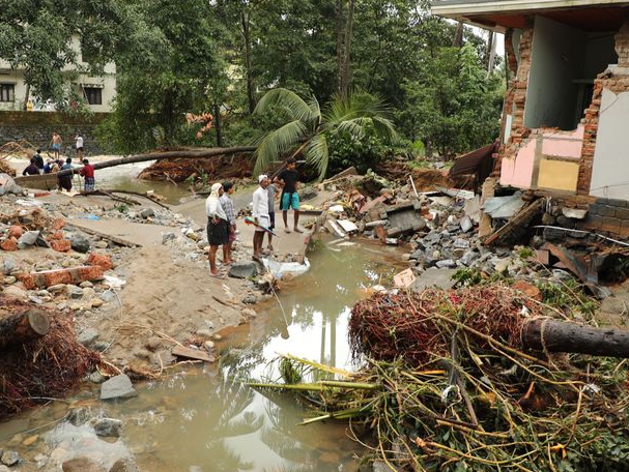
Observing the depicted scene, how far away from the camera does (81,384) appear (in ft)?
21.1

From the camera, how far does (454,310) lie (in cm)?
538

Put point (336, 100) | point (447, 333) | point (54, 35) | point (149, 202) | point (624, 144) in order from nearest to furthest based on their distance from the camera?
point (447, 333), point (624, 144), point (54, 35), point (149, 202), point (336, 100)

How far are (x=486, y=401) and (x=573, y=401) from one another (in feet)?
2.50

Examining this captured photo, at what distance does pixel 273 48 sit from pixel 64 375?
18053 mm

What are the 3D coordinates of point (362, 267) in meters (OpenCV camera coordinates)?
(0.95, 0.63, 12.02)

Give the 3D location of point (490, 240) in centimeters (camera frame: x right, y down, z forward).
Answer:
(322, 9, 1102)

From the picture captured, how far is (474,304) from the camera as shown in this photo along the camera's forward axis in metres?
5.39

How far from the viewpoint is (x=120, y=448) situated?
5370 mm

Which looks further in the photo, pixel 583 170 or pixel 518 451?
pixel 583 170

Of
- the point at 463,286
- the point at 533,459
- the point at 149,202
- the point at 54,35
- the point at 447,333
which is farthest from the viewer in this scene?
the point at 149,202

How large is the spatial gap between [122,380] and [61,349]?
71 centimetres

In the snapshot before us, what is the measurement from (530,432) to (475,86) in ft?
57.8

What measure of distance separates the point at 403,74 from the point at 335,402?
64.3ft

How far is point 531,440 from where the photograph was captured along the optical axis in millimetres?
4611

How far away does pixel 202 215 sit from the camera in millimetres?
14160

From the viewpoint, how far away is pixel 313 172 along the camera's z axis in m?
19.1

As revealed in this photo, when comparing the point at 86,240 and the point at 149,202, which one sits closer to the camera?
the point at 86,240

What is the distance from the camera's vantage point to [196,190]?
764 inches

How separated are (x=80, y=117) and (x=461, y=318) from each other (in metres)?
30.6

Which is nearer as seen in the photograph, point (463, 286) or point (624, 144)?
point (463, 286)

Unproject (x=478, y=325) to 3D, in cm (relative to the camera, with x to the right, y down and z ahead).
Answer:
(144, 79, 527)

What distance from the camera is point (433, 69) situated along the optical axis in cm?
2153
